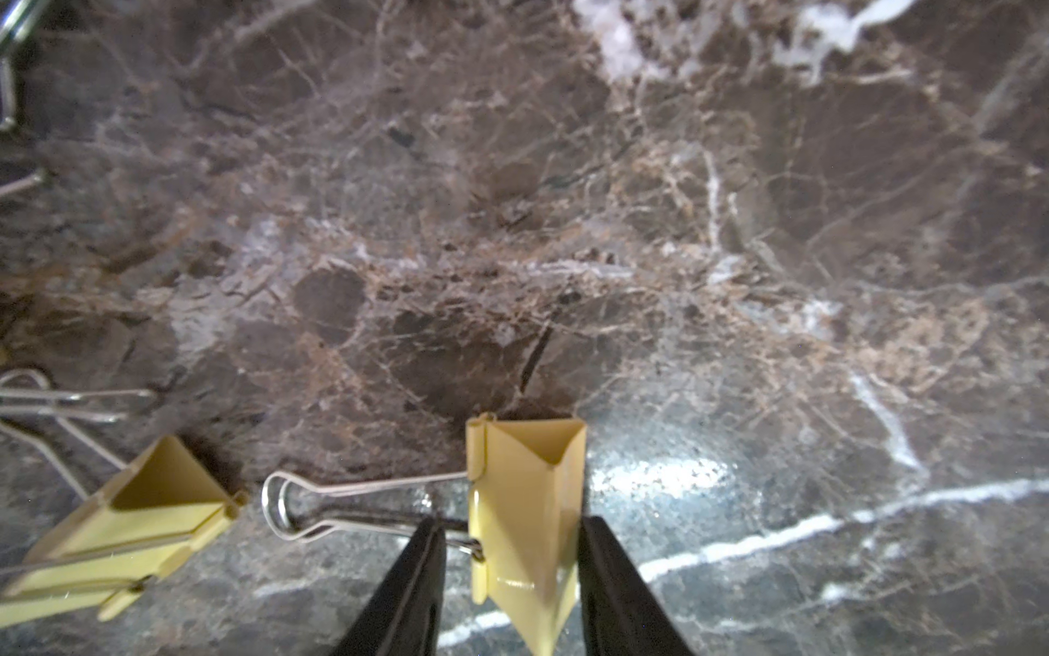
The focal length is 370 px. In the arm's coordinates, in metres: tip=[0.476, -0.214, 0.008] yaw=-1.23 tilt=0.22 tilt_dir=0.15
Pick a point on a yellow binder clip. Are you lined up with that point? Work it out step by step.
Yellow binder clip: at (151, 517)
Going straight down, the gripper lands at: (513, 535)
Offset right in the image ≈ -0.082 m
Offset up in the image ≈ 0.013 m
Image right, in the arm's axes = (cos(yaw), sin(yaw)) = (cos(-1.23), sin(-1.23)) = (0.334, -0.942)
Image up, in the arm's axes = (-sin(yaw), cos(yaw)) = (0.942, 0.334)
Move = offset right × image right + offset up × image up = -0.082 × (0.334, -0.942) + 0.013 × (0.942, 0.334) = (-0.015, 0.082) m
Goal = tip + move = (0.476, -0.214) + (-0.015, 0.082) = (0.461, -0.132) m
Length of the move = √((-0.015)² + 0.082²) = 0.083 m
Lined up (within 0.02 m)? 0.083 ≥ 0.02, so no
